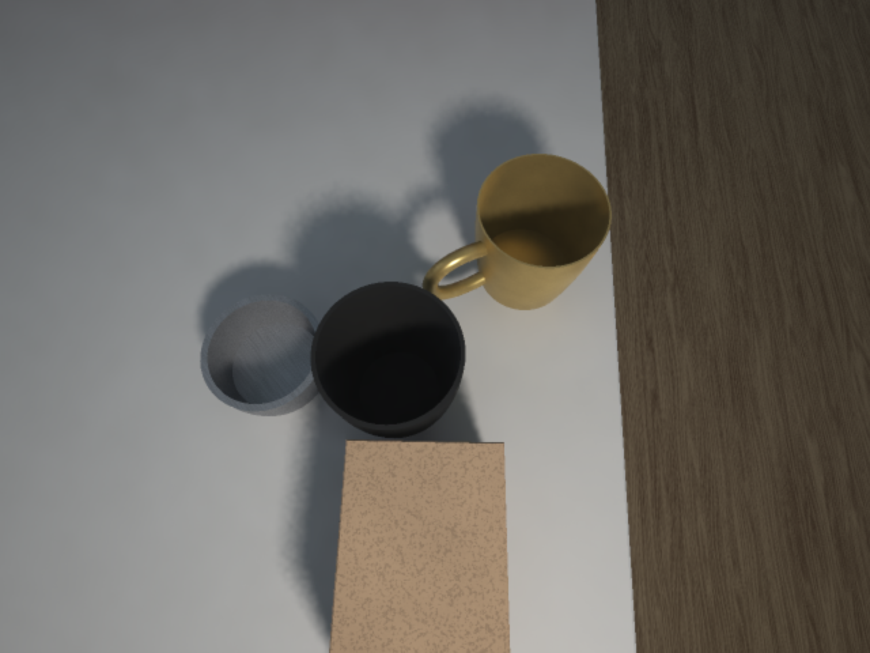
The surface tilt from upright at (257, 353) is 90 degrees.
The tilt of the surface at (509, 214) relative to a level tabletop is 83 degrees.
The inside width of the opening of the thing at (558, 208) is 0.078 metres.
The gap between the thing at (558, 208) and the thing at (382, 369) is 0.018 metres.
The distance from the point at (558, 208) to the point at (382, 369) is 0.167 metres.
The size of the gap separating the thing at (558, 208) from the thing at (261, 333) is 0.070 metres.
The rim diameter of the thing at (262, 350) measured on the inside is 0.069 metres.
